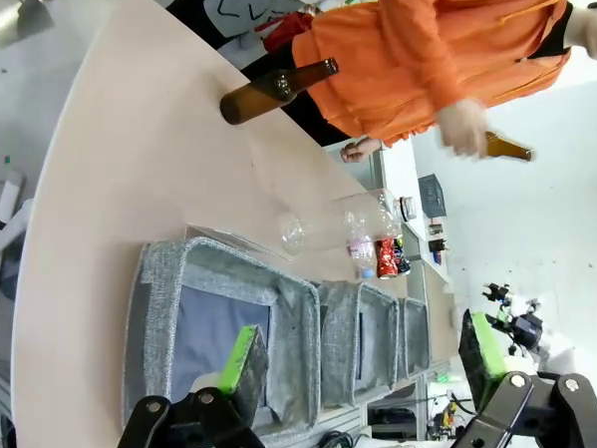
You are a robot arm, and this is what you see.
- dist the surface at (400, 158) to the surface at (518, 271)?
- 241.3 cm
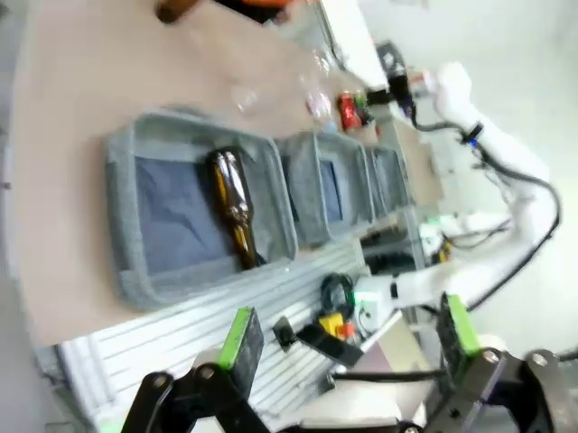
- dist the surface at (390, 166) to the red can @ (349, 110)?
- 27.7 cm
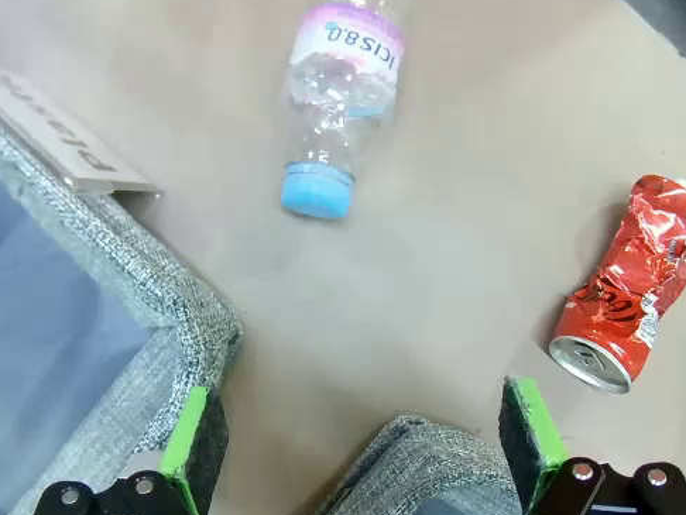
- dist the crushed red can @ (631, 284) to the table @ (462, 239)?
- 9.8 cm
